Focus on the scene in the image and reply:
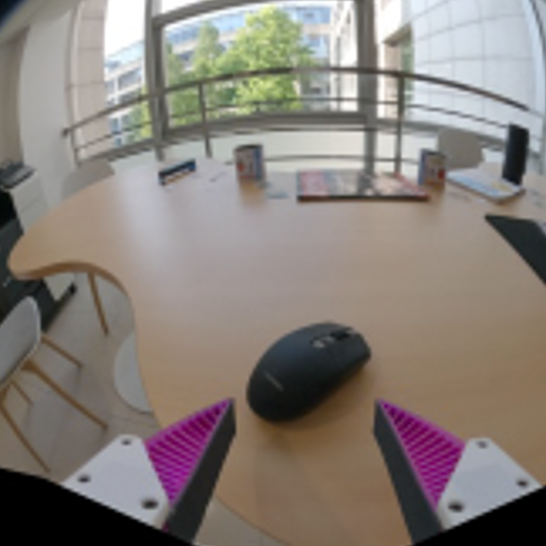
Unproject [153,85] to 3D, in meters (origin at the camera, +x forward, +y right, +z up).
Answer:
(1.717, -0.927, 1.401)

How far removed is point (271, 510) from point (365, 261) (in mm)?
308

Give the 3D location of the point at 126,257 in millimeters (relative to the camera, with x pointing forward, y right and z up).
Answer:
(452, -247, 29)

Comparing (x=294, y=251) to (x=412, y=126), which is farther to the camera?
(x=412, y=126)

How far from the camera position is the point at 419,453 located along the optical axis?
90mm

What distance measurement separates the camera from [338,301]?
0.312 metres

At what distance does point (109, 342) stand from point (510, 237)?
170.6 centimetres

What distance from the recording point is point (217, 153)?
196.8 centimetres

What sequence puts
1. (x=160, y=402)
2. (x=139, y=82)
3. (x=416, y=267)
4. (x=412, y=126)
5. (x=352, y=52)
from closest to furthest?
(x=160, y=402) < (x=416, y=267) < (x=352, y=52) < (x=412, y=126) < (x=139, y=82)

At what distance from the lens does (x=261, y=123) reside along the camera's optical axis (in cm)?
184.5

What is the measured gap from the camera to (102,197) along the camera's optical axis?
2.746ft

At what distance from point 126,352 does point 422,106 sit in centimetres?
230.6

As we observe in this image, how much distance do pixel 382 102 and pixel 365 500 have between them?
199.1 centimetres

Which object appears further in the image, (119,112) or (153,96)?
(119,112)

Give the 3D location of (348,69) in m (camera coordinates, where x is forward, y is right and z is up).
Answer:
(1.495, 0.435, 1.315)

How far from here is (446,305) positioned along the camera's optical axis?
286 millimetres

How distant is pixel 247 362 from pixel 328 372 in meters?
0.083

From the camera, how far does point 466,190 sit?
59.6cm

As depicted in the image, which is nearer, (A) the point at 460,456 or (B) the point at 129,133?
(A) the point at 460,456

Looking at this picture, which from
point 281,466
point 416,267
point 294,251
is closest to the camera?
point 281,466

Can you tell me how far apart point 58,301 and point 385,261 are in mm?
2278

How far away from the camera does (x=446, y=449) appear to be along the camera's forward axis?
8.5cm

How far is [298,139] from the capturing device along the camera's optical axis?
1.863 metres
